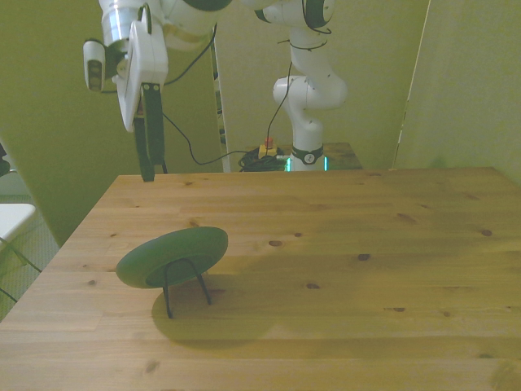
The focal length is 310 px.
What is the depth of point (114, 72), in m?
0.486
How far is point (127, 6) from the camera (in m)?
0.425
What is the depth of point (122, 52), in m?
0.430
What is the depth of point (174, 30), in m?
0.500
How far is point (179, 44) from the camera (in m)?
0.527
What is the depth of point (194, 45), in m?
0.541
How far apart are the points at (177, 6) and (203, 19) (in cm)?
4.0
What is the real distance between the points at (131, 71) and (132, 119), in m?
0.097
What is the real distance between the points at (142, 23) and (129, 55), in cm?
6.2
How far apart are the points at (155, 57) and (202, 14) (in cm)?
15.2
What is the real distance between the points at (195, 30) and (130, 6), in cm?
10.3
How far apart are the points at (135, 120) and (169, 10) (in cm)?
17.4
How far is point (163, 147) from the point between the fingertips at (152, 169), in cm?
5.1
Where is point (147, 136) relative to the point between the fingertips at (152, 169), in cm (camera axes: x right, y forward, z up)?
0.9, -4.5, 3.7
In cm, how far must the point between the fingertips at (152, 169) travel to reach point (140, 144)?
6.2
